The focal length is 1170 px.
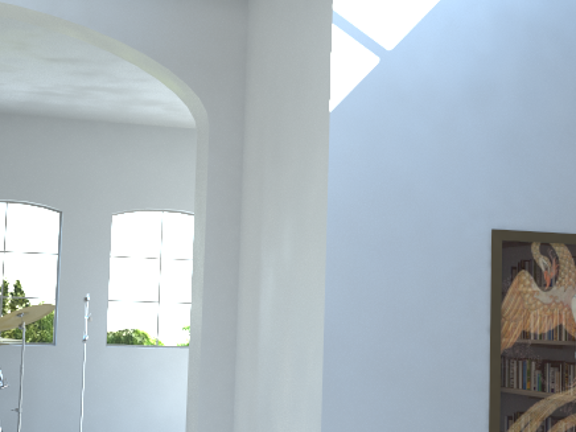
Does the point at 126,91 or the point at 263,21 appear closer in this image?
the point at 263,21

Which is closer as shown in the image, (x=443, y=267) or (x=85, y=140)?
(x=443, y=267)

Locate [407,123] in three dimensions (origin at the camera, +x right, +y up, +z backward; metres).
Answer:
(0.45, 0.35, -4.42)

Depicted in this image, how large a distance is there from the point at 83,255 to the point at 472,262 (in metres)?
6.47

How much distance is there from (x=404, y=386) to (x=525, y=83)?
1278mm

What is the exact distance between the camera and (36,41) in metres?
7.55

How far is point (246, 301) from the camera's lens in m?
5.34

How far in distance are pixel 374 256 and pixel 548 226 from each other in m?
0.74

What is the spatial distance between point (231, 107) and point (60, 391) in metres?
5.43

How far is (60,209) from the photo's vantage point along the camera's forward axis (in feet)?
34.1

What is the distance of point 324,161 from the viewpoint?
4.37m

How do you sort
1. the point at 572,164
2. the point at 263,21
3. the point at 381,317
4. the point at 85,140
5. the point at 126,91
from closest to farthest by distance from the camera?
the point at 381,317, the point at 572,164, the point at 263,21, the point at 126,91, the point at 85,140

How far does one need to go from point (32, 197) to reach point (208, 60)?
518 cm

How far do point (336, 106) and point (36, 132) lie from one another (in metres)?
6.51

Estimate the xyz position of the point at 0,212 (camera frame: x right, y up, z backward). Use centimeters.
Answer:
(-252, 4, -1035)

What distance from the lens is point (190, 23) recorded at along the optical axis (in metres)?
5.53

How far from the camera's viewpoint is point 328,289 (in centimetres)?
428

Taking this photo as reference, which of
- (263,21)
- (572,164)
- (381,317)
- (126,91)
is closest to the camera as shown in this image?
(381,317)

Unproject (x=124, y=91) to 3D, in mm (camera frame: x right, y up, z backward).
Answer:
(-1268, 967, -9135)

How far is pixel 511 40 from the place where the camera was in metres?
4.58

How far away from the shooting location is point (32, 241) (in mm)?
10412

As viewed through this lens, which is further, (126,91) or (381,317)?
(126,91)

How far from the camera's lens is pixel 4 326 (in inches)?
339
